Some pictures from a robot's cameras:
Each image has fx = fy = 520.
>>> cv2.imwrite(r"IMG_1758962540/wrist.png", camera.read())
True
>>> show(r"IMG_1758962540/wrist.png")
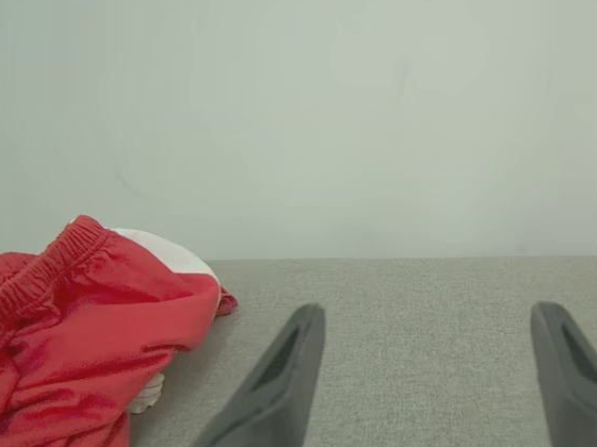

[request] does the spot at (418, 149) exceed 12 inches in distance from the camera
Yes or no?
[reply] Yes
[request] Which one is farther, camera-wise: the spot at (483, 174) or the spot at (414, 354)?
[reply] The spot at (483, 174) is further.
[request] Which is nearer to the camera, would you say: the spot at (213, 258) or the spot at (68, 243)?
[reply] The spot at (68, 243) is closest.
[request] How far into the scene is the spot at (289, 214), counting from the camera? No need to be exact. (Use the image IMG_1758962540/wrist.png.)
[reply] The camera is 26 inches from the spot at (289, 214).
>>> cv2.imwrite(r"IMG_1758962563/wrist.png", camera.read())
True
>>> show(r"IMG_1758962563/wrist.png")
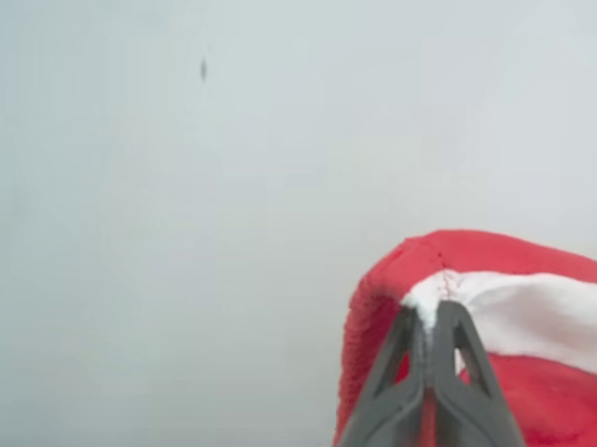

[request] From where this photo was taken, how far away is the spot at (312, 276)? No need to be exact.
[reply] Its depth is about 15 inches.
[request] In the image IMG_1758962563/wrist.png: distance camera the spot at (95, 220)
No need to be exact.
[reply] The camera is 14 inches from the spot at (95, 220).
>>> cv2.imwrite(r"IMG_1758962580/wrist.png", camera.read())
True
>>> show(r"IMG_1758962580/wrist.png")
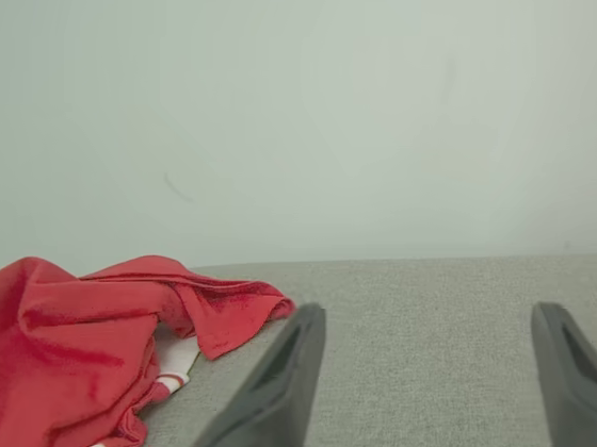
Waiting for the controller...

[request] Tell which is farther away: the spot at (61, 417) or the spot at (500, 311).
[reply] The spot at (500, 311) is further.
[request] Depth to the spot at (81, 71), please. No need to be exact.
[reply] It's 25 inches away.
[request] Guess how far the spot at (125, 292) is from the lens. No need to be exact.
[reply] Approximately 13 inches.
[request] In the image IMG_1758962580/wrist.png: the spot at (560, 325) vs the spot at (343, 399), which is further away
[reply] Farther: the spot at (343, 399)
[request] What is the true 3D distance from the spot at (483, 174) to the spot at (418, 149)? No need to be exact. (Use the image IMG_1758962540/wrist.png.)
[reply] Close to 3 inches.
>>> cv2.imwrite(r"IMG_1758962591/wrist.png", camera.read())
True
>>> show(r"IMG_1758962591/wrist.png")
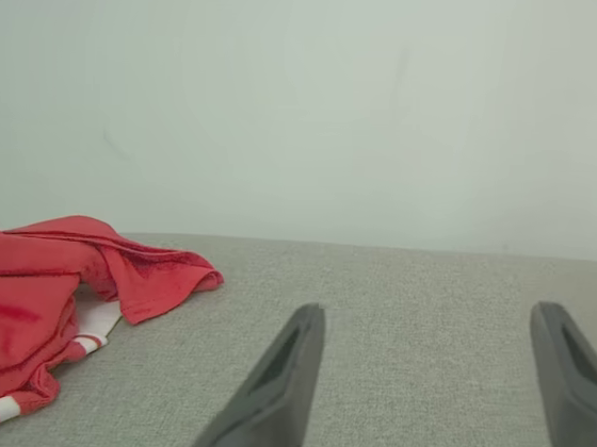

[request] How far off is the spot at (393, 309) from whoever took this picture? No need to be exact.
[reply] That's 14 inches.
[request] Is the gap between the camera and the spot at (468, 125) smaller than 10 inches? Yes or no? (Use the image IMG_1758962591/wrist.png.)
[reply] No
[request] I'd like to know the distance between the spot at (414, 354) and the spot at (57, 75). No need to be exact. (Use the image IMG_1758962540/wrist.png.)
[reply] 21 inches
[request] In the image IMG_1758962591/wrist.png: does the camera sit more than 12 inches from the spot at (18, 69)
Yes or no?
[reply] Yes
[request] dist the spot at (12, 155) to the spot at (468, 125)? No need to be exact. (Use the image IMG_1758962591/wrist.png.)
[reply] It comes to 21 inches.
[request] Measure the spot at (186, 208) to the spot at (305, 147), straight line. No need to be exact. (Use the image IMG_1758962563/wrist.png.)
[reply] Around 3 inches.
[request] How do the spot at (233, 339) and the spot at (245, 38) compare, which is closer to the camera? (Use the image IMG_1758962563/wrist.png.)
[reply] Closer: the spot at (245, 38)
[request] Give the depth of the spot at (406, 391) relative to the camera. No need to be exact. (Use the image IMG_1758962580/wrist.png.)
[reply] It's roughly 11 inches from the lens.
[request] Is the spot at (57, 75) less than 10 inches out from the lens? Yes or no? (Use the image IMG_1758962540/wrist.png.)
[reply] No
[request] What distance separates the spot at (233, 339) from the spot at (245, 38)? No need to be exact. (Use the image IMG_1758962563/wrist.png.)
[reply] Straight line: 8 inches.
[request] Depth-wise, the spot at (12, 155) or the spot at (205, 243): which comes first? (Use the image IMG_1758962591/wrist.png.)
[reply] Pretty sure it's the spot at (205, 243).
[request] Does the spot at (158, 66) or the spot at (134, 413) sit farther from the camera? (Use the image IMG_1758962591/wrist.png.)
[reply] The spot at (158, 66) is further.
